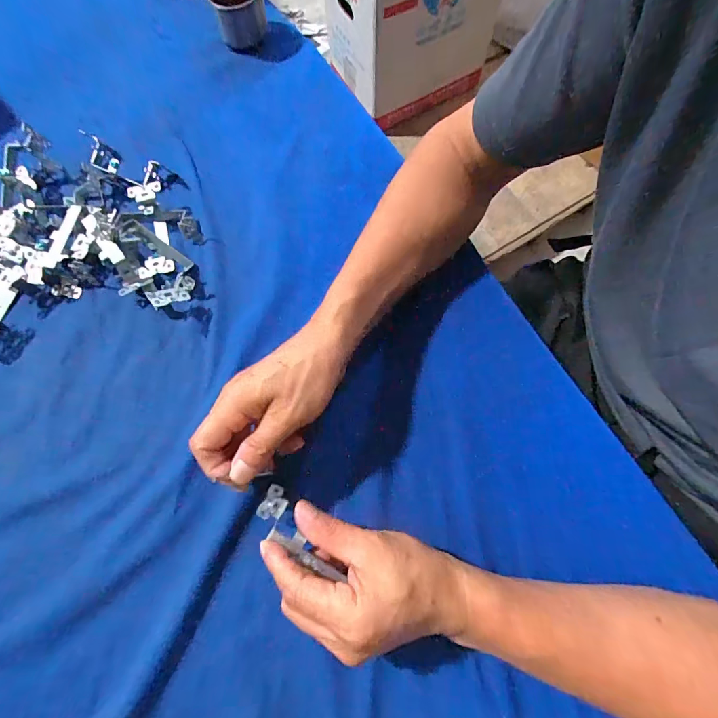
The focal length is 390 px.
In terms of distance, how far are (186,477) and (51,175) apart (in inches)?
13.87

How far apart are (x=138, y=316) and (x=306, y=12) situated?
139.8 cm

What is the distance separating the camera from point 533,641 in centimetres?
26.1

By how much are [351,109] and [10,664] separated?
0.70 metres

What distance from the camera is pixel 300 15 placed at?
121.1cm

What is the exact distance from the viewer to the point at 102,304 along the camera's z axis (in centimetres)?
38.1

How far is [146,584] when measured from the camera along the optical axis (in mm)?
325

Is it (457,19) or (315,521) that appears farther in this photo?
(457,19)

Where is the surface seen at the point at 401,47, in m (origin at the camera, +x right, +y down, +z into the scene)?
(0.111, -0.828, 1.002)

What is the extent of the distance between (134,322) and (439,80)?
1.25m

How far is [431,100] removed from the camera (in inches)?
44.00

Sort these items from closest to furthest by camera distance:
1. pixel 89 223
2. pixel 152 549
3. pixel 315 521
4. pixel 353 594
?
1. pixel 353 594
2. pixel 315 521
3. pixel 152 549
4. pixel 89 223

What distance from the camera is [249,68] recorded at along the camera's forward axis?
472mm

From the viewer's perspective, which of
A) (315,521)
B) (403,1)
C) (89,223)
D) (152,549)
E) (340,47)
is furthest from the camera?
(340,47)

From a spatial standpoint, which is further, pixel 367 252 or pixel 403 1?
pixel 403 1

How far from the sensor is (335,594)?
0.26 meters

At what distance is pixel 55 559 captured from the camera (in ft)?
1.08

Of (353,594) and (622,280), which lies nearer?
(353,594)

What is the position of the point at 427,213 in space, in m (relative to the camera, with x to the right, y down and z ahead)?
(0.060, -0.128, 0.339)

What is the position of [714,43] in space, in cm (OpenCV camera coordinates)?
(17.0, -15.1, 18.5)

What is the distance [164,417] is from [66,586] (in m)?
0.15

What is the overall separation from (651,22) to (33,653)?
576 mm

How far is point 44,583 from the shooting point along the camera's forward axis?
1.062ft
